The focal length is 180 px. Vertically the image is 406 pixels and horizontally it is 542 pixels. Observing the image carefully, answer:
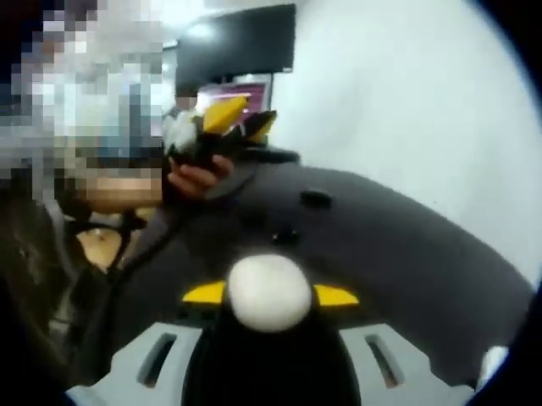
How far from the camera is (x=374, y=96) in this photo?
60.3 centimetres

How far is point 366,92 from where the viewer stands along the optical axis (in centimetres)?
64.7

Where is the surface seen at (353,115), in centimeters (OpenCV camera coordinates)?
(42.4, -46.3, 77.6)

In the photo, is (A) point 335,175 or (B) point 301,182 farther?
(A) point 335,175

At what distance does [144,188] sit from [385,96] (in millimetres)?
867

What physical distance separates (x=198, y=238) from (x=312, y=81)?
1.409 metres

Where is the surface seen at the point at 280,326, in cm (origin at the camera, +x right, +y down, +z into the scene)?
(0.5, 6.6, 8.1)

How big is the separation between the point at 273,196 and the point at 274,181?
123mm

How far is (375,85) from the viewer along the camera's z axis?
57.7cm

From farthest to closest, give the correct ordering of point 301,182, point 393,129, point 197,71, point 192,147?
point 197,71 → point 393,129 → point 301,182 → point 192,147

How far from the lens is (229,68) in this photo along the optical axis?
2.012 feet

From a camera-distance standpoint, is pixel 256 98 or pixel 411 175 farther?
pixel 256 98

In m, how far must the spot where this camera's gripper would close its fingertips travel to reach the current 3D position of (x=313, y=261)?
0.045

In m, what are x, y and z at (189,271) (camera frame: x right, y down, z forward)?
(-0.068, 0.055, 0.130)

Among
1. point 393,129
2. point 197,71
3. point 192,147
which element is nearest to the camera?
point 192,147

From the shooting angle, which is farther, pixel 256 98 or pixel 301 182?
pixel 256 98

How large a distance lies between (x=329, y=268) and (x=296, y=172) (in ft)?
1.640

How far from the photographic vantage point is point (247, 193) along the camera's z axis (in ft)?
1.116

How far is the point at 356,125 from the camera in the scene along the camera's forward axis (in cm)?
76.7

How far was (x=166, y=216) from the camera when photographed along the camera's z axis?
0.698 feet

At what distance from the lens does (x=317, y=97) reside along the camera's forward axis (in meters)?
1.088

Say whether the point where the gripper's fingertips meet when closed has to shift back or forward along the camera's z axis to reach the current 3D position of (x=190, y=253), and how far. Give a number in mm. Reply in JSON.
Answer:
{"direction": "forward", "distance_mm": 25}

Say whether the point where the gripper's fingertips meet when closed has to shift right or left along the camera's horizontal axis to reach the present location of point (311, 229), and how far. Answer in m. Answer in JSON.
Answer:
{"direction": "right", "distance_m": 0.039}

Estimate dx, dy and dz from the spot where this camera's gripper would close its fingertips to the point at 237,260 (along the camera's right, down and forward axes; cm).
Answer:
(-4.2, -0.5, 2.5)

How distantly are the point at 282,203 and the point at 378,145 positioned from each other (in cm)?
62.0

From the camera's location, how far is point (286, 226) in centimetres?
22.7

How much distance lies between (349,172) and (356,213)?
0.590m
